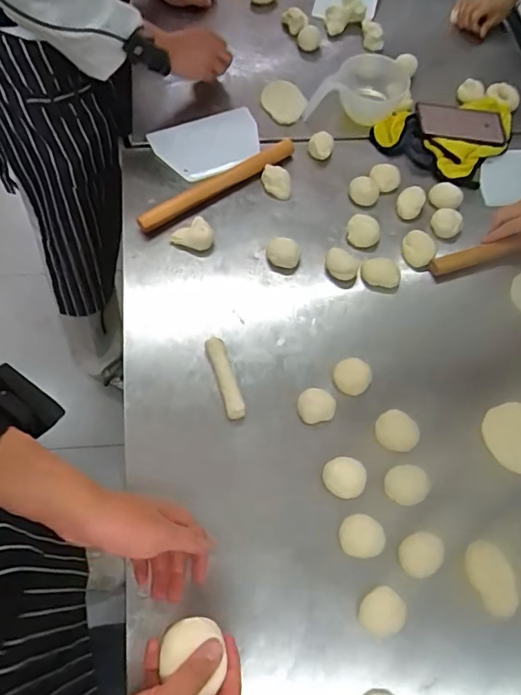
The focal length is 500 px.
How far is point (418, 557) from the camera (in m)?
0.577
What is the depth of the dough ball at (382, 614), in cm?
56.1
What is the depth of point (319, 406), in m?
0.639
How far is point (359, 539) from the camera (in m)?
0.590
